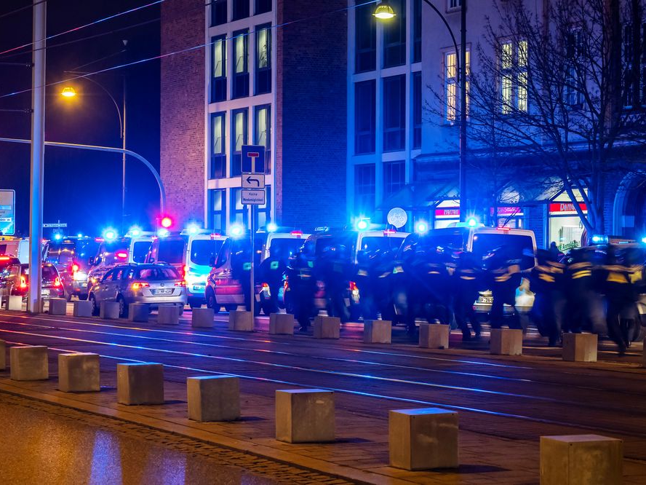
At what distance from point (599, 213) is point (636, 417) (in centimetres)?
1805

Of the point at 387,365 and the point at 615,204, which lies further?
the point at 615,204

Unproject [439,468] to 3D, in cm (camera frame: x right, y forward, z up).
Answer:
(84, 871, -162)

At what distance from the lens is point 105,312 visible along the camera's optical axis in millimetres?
32789

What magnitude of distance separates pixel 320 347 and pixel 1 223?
5719cm

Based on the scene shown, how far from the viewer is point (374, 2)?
157ft

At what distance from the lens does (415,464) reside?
8610 millimetres

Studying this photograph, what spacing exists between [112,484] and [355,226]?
24.0 metres

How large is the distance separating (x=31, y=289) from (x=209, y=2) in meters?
24.7

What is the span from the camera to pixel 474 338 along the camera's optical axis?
23.8 meters

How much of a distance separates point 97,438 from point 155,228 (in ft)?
175

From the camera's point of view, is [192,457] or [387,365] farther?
[387,365]

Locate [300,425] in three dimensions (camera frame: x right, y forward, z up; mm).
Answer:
(-185, 9831, -1475)

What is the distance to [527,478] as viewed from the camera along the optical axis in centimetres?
835

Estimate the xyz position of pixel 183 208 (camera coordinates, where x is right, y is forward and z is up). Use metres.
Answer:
(-6.59, 57.74, 1.60)

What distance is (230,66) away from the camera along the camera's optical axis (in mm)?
54959

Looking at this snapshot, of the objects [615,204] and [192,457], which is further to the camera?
[615,204]

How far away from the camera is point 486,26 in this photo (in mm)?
37413

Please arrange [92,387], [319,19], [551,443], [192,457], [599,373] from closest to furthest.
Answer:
[551,443] < [192,457] < [92,387] < [599,373] < [319,19]

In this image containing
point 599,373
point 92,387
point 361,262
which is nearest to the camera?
point 92,387

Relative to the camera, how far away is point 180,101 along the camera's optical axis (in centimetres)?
5786

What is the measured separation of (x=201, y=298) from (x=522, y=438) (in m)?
25.9

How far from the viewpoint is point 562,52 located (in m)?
30.7
